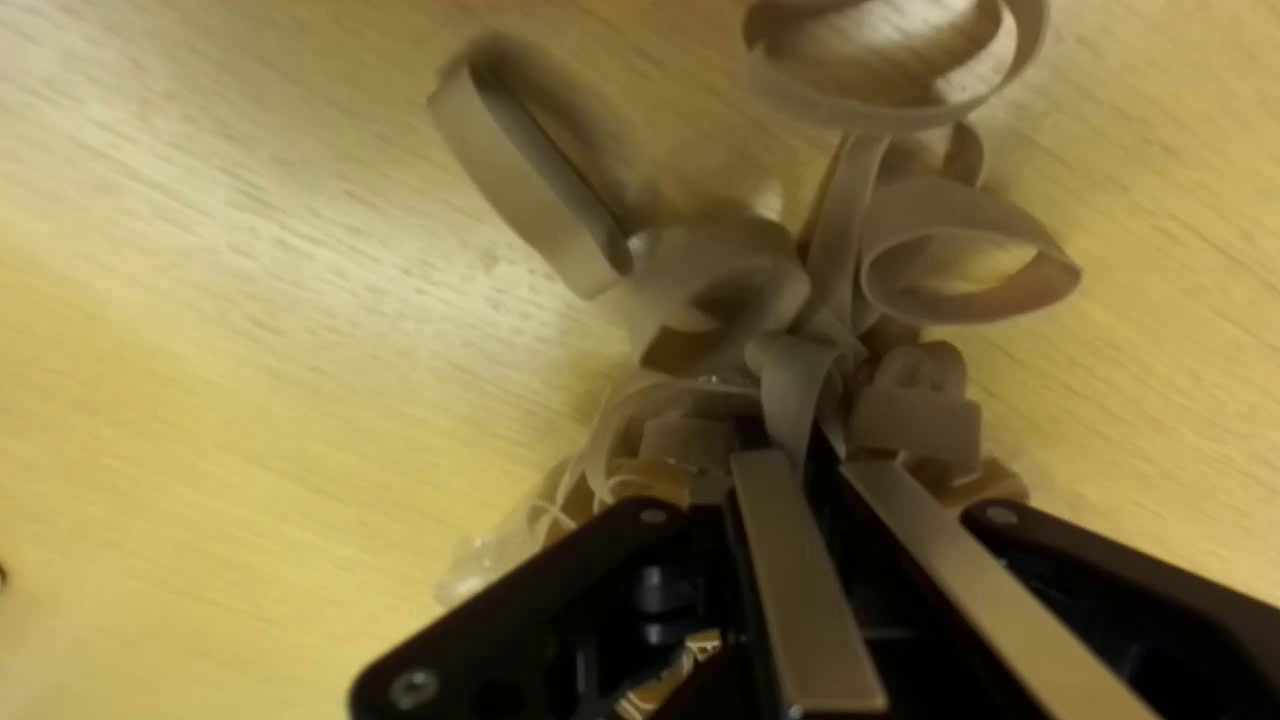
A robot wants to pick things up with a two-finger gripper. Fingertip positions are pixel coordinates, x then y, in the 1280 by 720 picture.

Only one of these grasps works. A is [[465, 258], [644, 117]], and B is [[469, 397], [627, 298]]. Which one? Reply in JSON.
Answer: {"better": "A", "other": "slips"}

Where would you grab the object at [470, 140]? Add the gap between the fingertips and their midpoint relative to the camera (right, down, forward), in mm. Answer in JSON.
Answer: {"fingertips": [[476, 229], [604, 126]], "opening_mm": 40, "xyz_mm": [-24, -41, 163]}

